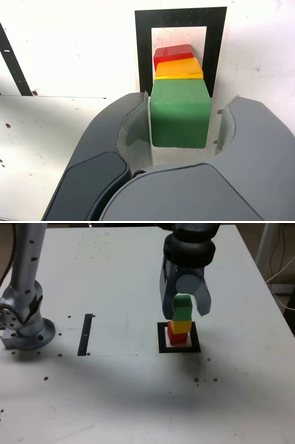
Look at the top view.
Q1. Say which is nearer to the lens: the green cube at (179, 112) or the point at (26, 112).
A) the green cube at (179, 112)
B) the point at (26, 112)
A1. A) the green cube at (179, 112)

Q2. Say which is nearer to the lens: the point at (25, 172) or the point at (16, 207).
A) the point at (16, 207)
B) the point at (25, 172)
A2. B) the point at (25, 172)

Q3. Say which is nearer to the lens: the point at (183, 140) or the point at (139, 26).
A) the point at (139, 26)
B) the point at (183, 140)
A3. B) the point at (183, 140)

